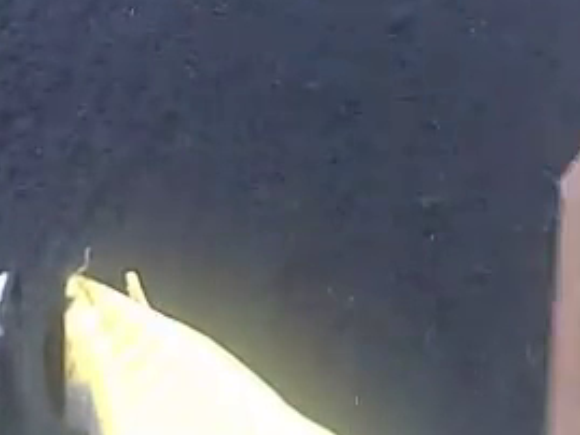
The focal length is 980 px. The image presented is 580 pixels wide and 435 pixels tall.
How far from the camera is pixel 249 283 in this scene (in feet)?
0.773

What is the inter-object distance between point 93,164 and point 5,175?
0.022 meters

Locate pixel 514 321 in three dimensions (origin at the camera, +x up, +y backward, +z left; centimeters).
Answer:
(-2.4, -24.7, -5.2)

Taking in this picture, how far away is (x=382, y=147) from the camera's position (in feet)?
0.870

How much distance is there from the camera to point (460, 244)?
0.255 m

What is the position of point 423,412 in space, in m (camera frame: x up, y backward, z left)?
(-0.042, -0.229, -0.028)

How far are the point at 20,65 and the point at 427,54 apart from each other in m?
0.115

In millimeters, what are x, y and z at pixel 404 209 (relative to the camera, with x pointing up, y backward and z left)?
(2, -256, -28)

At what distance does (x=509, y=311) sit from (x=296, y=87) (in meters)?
0.078

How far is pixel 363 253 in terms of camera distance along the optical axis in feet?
0.810

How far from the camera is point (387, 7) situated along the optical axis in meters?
0.291

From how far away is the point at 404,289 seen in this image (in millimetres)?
244

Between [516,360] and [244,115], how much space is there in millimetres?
88

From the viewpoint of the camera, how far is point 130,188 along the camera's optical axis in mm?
242

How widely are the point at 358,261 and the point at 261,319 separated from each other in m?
0.030

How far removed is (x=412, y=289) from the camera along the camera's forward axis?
0.803 feet

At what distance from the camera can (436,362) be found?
0.236 meters

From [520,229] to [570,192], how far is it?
0.018 meters
